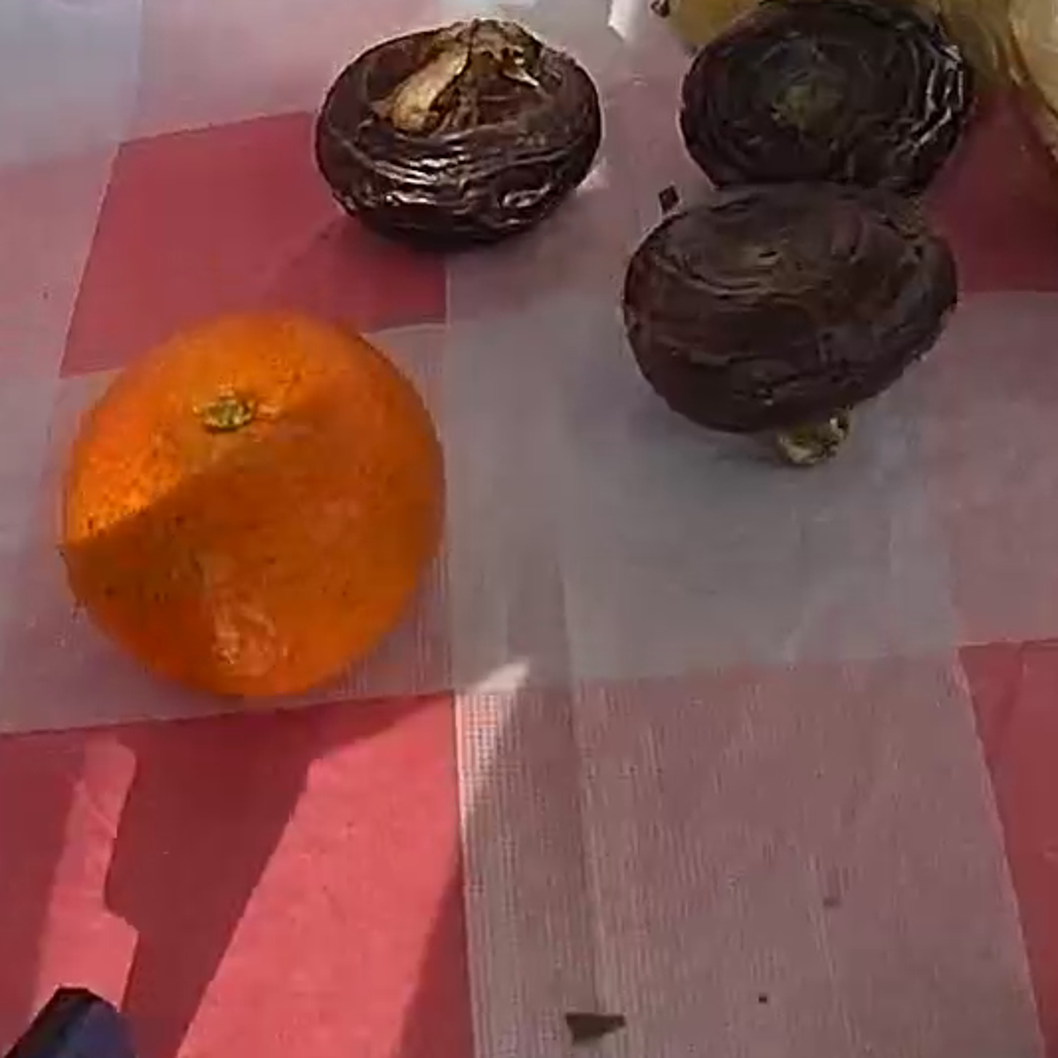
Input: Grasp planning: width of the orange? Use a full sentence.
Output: The orange is approximately 3.9 centimeters in width.
